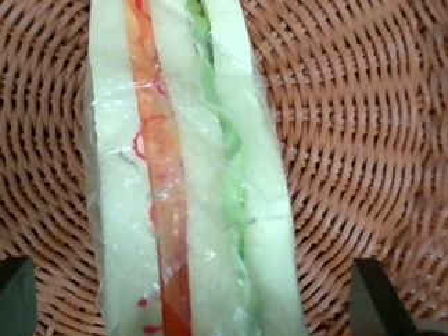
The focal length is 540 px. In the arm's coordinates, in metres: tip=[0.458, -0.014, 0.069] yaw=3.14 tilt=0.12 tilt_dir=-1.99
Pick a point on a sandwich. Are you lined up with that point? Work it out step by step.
Sandwich: pixel (186, 228)
Spot straight below the gripper: (196, 268)
Gap right in the picture ≈ -0.001 m
Gap up in the picture ≈ 0.023 m
Picture right, in the arm's axes = (cos(yaw), sin(yaw)) = (cos(3.14), sin(3.14)) = (-1.000, 0.002)
Picture up, in the arm's axes = (-sin(yaw), cos(yaw)) = (-0.002, -1.000)
Move = gap right × picture right + gap up × picture up = -0.001 × (-1.000, 0.002) + 0.023 × (-0.002, -1.000) = (0.001, -0.023) m
Goal = tip + move = (0.458, -0.014) + (0.001, -0.023) = (0.459, -0.037) m
Length of the move = √(0.001² + (-0.023)²) = 0.023 m
Lined up (within 0.02 m)? 0.023 ≥ 0.02, so no
